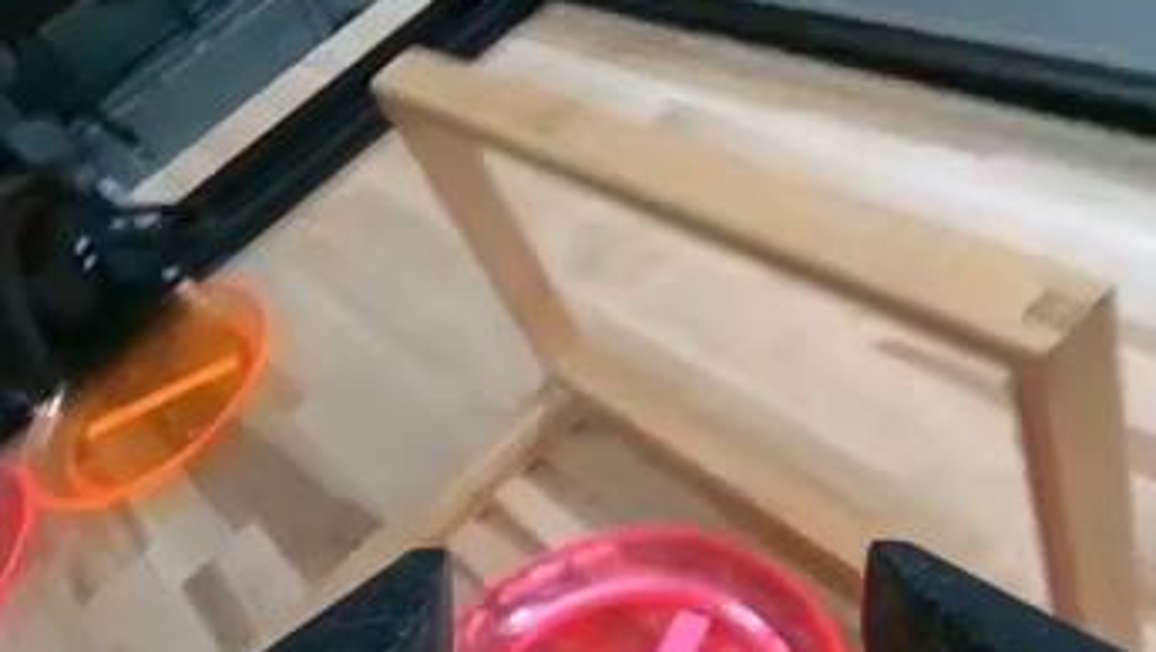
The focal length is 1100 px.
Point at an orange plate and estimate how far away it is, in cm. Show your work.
Location: (139, 421)
Opposite edges: (45, 506), (261, 303)
Size in pixels = √((261 - 45)² + (506 - 303)²) = 296 px
Real size ≈ 16.2 cm
Depth = focal length × real size / size in pixels = 1100 × 16.2 / 296 = 60.2 cm
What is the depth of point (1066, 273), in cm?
19.3
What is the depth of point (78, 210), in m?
0.662
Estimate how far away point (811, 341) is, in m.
0.445
